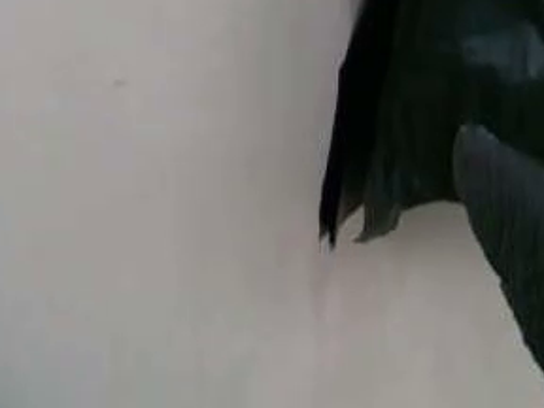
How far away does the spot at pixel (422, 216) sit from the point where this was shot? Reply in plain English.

The camera is 57.7 centimeters from the spot at pixel (422, 216).

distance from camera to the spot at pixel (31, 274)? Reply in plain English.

52.4 centimeters or so.

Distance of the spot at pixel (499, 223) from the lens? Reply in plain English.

Depth: 11.7 centimeters.

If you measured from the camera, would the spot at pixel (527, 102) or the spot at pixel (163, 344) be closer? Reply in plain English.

Should be the spot at pixel (527, 102).

